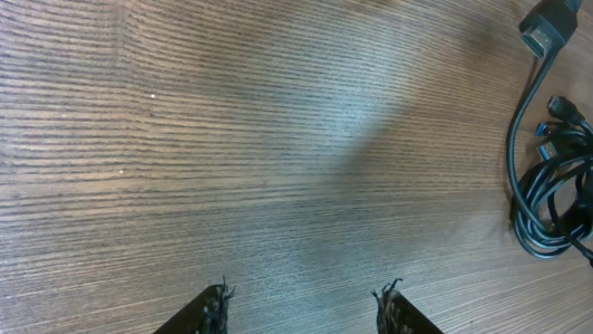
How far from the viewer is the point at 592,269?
0.509 m

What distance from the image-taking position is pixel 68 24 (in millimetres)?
126

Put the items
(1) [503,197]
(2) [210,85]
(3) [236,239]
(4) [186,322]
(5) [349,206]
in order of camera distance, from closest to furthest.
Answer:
(4) [186,322] → (2) [210,85] → (3) [236,239] → (5) [349,206] → (1) [503,197]

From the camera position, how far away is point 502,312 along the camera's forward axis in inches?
15.32

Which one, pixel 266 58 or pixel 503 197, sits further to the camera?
pixel 503 197

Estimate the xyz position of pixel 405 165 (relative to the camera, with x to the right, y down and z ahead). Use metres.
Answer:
(0.071, -0.001, 0.233)

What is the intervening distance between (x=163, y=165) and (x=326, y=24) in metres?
0.099

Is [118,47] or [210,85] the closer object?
[118,47]

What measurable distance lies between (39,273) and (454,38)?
24.4 cm

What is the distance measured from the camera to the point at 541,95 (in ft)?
0.946

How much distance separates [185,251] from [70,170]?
0.061 m

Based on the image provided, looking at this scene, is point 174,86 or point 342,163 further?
point 342,163

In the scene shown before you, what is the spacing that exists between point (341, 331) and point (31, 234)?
0.647 ft

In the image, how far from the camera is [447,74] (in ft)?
0.740

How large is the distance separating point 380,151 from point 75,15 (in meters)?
0.161

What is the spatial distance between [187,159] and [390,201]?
13.5 centimetres

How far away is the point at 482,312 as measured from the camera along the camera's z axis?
0.361 meters

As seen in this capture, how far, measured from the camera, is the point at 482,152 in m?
0.271

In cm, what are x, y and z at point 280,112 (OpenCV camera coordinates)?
(-0.8, -2.6, 17.6)

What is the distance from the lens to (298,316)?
0.226m

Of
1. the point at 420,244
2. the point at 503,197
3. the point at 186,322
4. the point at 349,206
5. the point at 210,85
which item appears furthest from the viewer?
the point at 503,197

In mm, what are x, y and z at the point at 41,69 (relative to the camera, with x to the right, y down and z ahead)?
(-87, -33, 126)

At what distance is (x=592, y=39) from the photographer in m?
0.301
